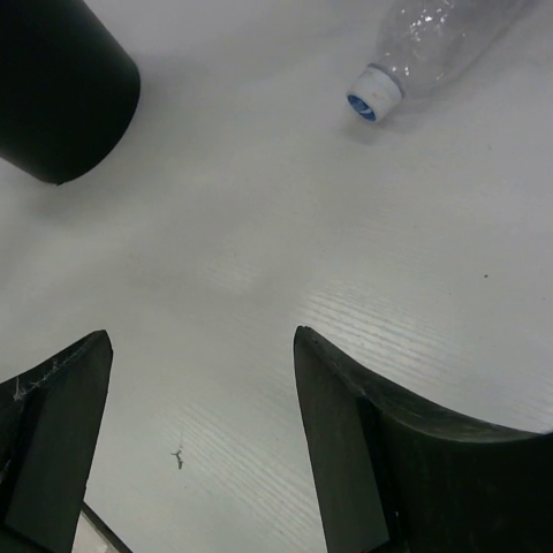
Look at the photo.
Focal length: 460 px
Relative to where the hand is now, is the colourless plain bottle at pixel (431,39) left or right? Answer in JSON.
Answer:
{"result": "right"}
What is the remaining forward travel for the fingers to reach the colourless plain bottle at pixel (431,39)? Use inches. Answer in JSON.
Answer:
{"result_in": 8.4}
